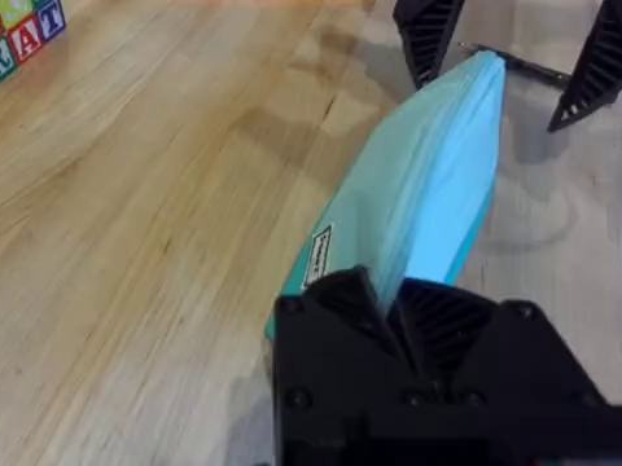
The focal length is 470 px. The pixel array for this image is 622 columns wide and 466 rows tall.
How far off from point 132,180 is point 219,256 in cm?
8.1

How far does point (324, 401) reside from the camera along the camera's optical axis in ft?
0.343

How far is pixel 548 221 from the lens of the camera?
1.144 feet

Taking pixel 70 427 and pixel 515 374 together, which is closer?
pixel 515 374

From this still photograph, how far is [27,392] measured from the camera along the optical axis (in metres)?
0.219

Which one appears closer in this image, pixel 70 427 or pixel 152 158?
pixel 70 427

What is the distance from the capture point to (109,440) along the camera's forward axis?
215 mm

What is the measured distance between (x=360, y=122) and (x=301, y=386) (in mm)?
293

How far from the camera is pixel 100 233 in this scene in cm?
27.5

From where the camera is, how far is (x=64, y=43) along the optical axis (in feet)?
1.194

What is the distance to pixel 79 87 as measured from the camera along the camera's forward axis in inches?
13.37

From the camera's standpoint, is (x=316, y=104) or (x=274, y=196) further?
(x=316, y=104)

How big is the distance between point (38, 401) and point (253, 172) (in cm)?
18.8

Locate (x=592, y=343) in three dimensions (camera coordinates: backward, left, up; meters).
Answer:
(-0.298, -0.167, -0.066)

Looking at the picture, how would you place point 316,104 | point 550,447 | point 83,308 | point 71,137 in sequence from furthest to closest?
point 316,104 > point 71,137 > point 83,308 > point 550,447

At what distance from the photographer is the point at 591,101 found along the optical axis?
0.336 meters

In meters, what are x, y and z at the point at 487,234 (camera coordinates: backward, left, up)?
(-0.332, -0.119, -0.001)

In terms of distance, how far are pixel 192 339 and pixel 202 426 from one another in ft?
0.148

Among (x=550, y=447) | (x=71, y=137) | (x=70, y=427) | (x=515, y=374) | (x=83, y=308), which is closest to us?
(x=550, y=447)

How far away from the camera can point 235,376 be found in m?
0.244

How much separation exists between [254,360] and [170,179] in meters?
0.135

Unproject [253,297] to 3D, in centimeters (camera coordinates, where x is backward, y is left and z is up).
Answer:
(-27.2, 3.4, -3.7)

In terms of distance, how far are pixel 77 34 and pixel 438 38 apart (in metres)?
0.286
